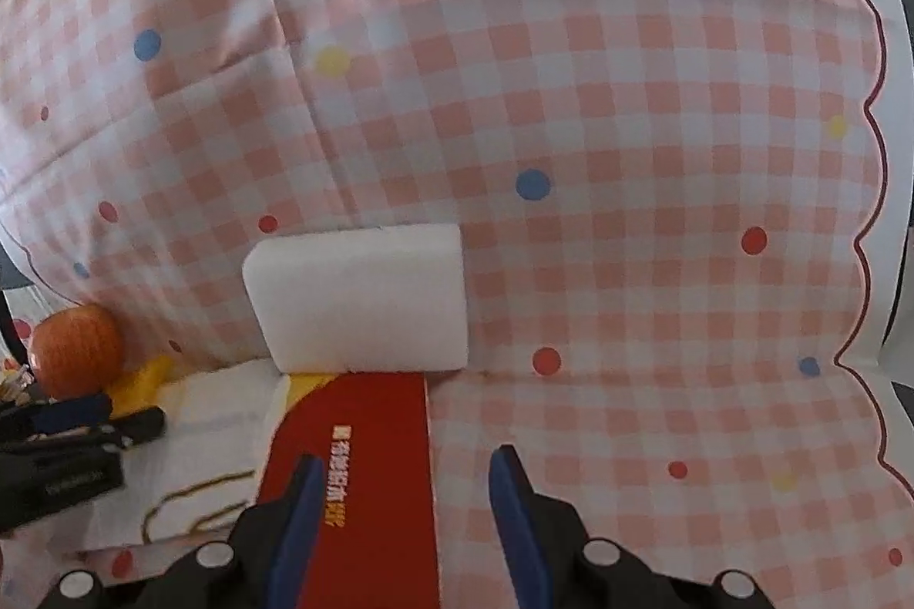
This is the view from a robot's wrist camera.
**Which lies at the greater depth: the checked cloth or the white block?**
the white block

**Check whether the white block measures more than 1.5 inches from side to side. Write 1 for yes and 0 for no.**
1

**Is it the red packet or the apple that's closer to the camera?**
the red packet

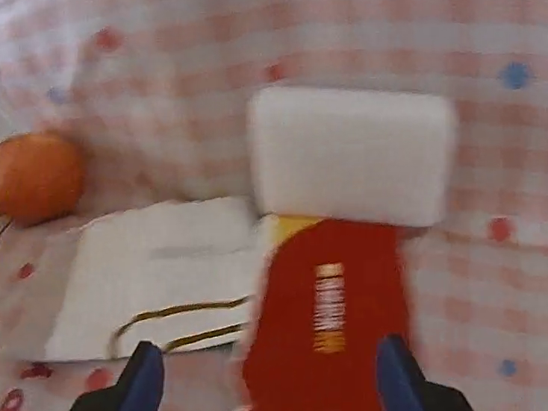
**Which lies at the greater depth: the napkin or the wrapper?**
the napkin

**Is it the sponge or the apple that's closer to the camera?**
the sponge

